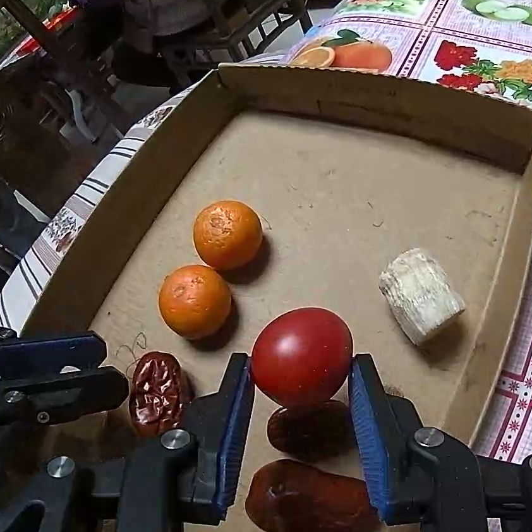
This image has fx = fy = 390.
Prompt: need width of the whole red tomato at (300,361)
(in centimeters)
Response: 3.0 centimeters

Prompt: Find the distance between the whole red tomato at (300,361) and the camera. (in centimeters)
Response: 10.7 centimeters

